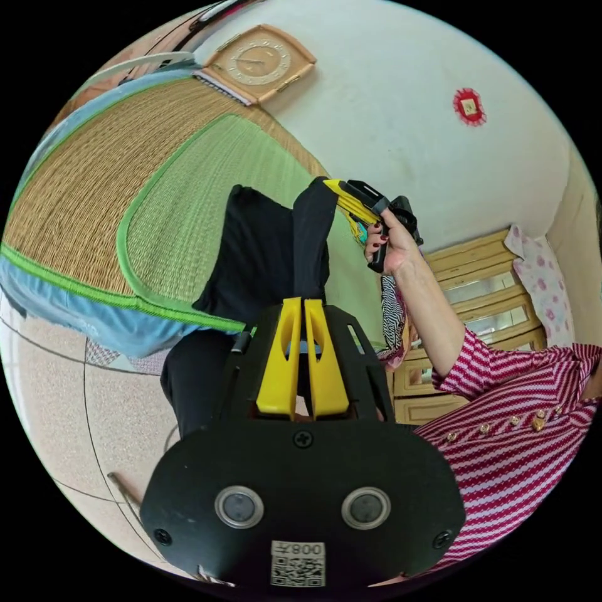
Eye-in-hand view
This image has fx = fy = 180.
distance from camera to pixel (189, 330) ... 10.4 inches
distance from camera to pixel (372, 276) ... 49.9 inches
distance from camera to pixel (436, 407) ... 60.0 inches
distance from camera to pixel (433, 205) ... 47.6 inches
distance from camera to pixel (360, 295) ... 37.0 inches
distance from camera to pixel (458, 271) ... 62.6 inches
